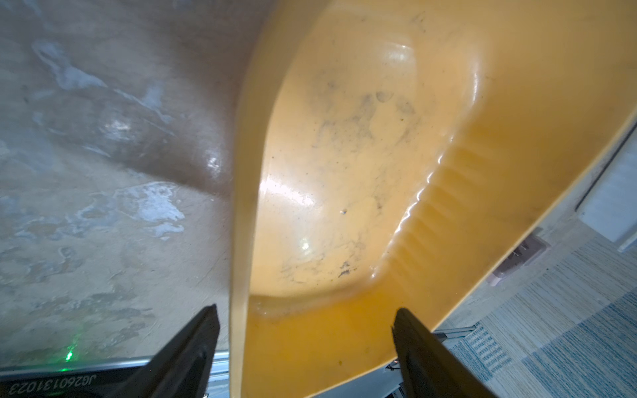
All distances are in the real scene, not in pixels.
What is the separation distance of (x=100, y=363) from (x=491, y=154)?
30.6 centimetres

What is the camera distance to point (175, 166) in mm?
106

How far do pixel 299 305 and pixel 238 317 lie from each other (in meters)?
0.144

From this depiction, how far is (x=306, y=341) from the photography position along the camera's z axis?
19.1 cm

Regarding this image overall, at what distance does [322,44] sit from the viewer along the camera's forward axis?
0.096 m

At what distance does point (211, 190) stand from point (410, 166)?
0.129m

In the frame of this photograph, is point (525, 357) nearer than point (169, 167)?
No

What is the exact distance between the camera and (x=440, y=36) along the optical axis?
0.110 metres

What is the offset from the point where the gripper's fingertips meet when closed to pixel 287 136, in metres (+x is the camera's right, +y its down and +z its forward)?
(-0.012, -0.078, 0.018)

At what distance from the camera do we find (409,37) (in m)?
0.106

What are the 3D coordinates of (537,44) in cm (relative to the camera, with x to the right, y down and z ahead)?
(10.5, -6.5, 10.2)

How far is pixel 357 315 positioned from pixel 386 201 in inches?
4.51

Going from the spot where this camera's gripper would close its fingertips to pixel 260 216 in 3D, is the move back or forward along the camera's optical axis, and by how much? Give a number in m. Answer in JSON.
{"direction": "forward", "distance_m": 0.041}

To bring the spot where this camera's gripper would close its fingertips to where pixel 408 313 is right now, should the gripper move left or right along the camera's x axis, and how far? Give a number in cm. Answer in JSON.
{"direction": "right", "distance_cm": 3.8}

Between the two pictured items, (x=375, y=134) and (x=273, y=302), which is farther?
(x=273, y=302)

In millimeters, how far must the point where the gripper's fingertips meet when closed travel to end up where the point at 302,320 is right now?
121

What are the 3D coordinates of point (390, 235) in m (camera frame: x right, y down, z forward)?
(0.070, 0.034, 0.196)

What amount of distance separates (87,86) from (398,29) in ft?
0.420

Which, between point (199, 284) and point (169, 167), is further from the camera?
point (199, 284)

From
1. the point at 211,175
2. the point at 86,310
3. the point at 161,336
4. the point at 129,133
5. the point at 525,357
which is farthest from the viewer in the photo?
the point at 525,357

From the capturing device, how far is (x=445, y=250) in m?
0.167

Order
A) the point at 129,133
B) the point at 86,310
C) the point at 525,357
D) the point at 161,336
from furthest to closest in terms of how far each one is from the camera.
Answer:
the point at 525,357 > the point at 161,336 > the point at 86,310 > the point at 129,133

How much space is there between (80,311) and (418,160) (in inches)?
9.20

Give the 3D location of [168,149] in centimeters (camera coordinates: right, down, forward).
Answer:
(-6.5, -1.9, 10.1)

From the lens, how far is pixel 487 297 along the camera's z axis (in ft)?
1.652

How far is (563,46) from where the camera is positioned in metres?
0.095

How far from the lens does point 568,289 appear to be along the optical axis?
0.544 metres
